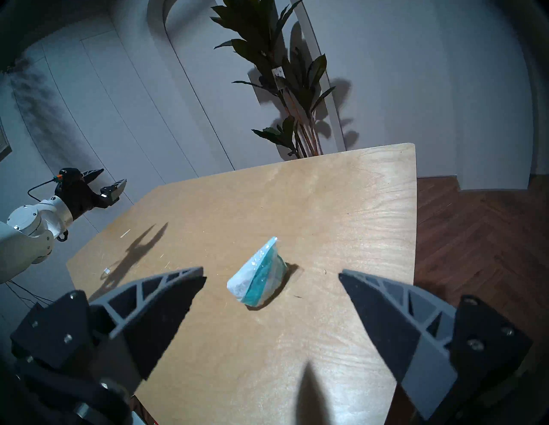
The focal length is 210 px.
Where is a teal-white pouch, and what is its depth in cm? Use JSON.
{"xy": [258, 278], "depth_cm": 24.0}
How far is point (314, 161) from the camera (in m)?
0.53
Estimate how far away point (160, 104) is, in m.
2.00
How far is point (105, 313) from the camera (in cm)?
6.1
